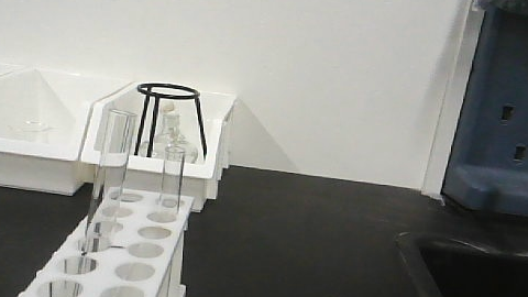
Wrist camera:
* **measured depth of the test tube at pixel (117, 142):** 34 centimetres
